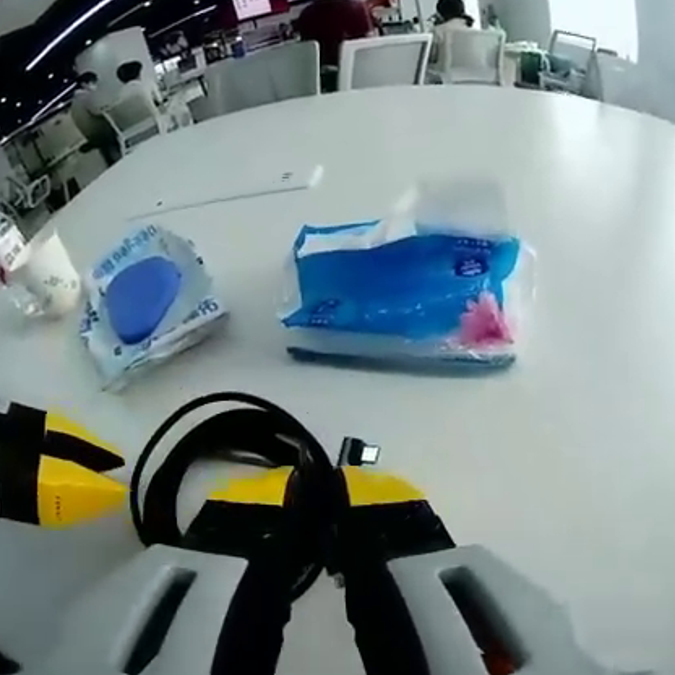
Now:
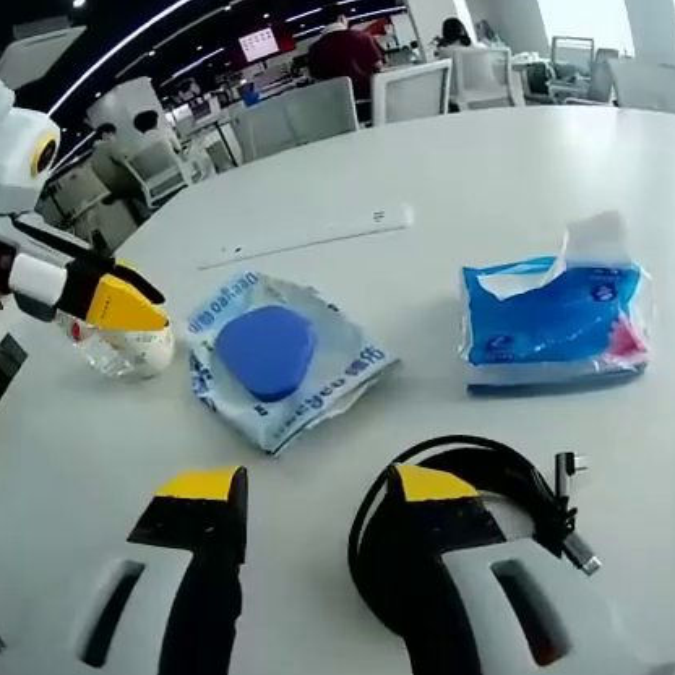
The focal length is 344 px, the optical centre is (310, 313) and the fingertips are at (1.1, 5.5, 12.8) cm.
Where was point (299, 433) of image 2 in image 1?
[126, 372]
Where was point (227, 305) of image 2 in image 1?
[127, 255]
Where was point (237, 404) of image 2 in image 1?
[105, 345]
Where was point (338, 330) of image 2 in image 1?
[195, 281]
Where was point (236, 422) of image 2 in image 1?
[98, 361]
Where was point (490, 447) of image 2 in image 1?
[266, 408]
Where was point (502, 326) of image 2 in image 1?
[331, 290]
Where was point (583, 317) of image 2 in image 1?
[433, 291]
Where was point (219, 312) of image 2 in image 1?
[119, 260]
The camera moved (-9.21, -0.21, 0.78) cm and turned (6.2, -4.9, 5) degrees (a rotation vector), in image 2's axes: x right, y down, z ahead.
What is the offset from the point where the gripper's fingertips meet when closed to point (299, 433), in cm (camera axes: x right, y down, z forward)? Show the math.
In image 1: (126, 372)
Lens distortion: too large to triangulate
Estimated depth ≈ 19.6 cm
Right of the camera ≈ -0.6 cm
Down from the camera ≈ 7.1 cm
Offset = (right, down, depth) - fingertips = (-0.6, 7.1, 19.6) - (1.1, 5.5, 12.8) = (-1.7, 1.6, 6.8) cm
Between the fingers? no
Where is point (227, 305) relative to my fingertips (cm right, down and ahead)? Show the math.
In image 1: (127, 255)
Lens distortion: too large to triangulate
Estimated depth ≈ 34.9 cm
Right of the camera = (x - centre x) * depth / focal length = (227 - 310) * 34.9 / 344 = -8.4 cm
Down from the camera = (y - centre y) * depth / focal length = (305 - 313) * 34.9 / 344 = -0.8 cm
Offset = (right, down, depth) - fingertips = (-8.4, -0.8, 34.9) - (1.1, 5.5, 12.8) = (-9.5, -6.3, 22.1) cm
Between the fingers? no
